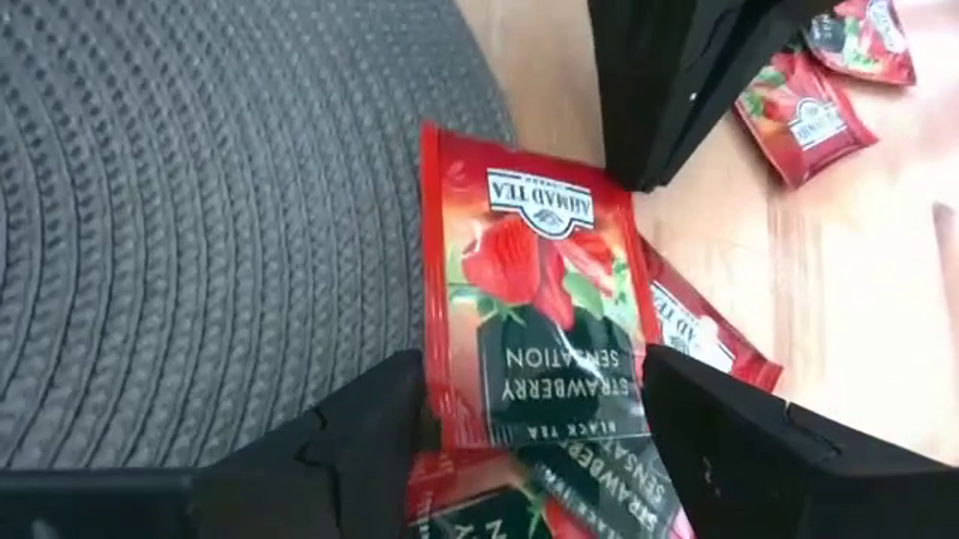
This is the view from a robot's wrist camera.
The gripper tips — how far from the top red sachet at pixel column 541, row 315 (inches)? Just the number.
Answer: 0.4
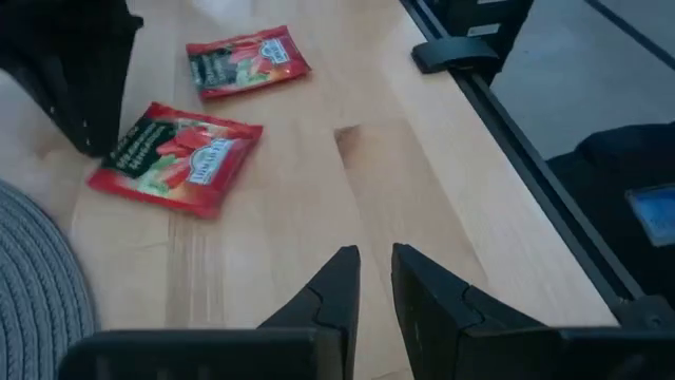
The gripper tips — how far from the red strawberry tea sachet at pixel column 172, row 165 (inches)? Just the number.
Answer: 5.2
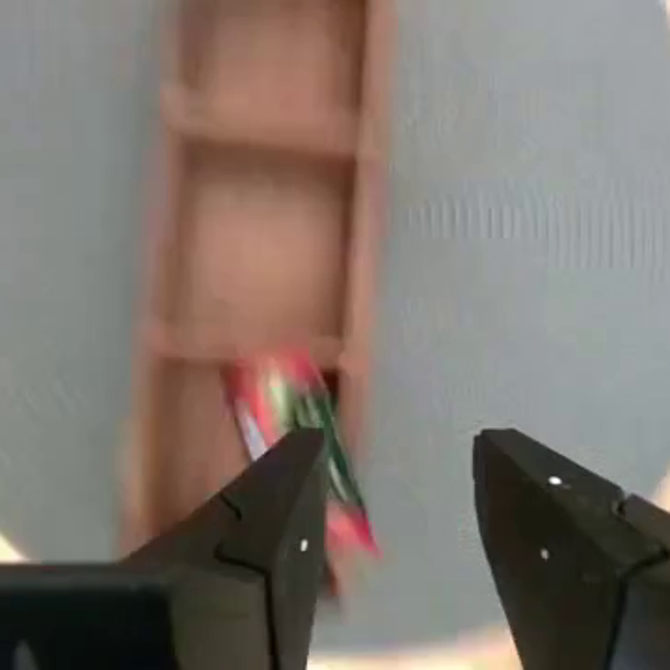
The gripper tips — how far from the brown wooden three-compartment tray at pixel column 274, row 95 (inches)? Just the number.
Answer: 7.1
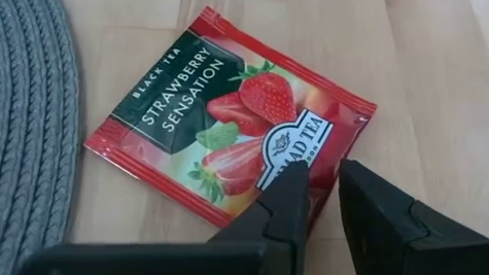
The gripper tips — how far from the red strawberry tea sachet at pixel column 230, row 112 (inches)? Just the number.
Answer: 1.4
